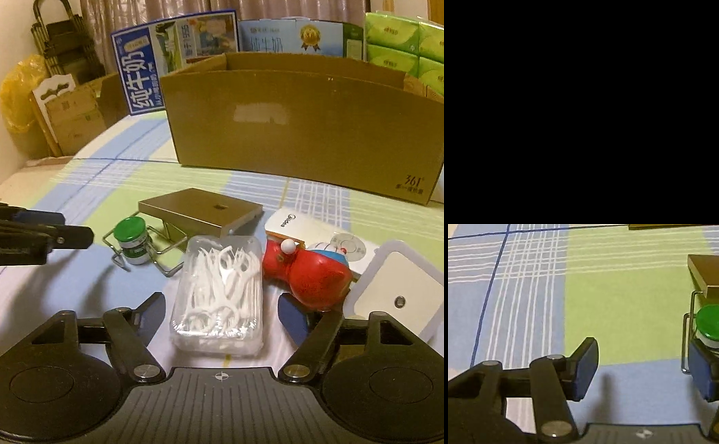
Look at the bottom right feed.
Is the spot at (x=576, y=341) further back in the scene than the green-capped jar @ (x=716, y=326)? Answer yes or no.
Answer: yes
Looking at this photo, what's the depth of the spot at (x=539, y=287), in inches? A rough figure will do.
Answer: Maybe 10 in.
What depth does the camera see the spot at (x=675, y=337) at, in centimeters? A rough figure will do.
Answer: I'd say 21 cm.
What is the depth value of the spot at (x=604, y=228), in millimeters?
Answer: That's 300 mm.
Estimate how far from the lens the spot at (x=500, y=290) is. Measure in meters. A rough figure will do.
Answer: Around 0.26 m.
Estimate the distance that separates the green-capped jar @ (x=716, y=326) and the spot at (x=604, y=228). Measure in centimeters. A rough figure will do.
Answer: About 18 cm, straight-line.
